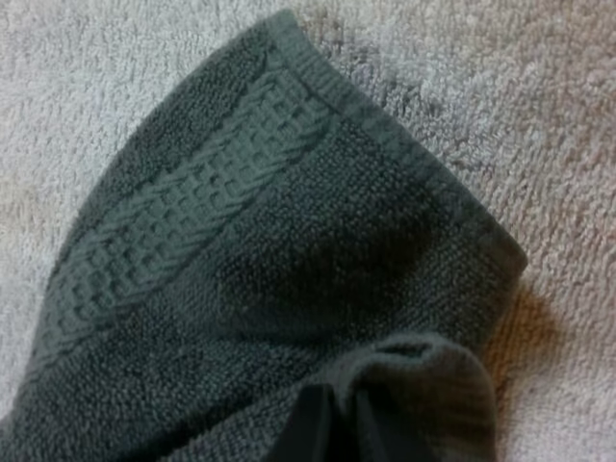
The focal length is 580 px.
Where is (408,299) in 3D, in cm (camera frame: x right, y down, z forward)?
(2.1, 1.4, 13.4)

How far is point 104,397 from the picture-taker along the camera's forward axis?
0.14m

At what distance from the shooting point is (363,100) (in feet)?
0.46

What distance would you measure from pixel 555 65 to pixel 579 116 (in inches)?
0.67

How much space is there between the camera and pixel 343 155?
136 millimetres

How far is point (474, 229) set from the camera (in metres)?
0.13

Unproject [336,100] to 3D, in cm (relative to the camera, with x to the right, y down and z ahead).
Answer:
(0.5, -3.3, 14.0)

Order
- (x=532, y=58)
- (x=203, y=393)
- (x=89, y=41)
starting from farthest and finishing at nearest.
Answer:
(x=89, y=41) → (x=532, y=58) → (x=203, y=393)

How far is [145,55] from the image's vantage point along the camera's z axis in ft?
0.75

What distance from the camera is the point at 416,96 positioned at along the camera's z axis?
193 millimetres

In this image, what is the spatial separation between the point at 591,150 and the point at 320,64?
8.8 centimetres

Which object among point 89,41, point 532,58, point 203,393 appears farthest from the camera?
point 89,41

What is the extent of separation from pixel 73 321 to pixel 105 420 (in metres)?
0.03

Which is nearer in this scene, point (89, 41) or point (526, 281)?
point (526, 281)

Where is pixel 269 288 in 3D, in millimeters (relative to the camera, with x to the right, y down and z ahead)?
(-11, 11, 134)

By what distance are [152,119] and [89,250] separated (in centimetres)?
3.9

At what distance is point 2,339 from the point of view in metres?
0.27

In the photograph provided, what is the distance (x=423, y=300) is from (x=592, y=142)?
0.272ft

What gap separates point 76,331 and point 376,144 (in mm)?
85

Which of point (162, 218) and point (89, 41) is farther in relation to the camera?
point (89, 41)

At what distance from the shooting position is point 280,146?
0.457ft

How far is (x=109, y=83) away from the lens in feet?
0.77

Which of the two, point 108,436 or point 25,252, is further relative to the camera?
point 25,252
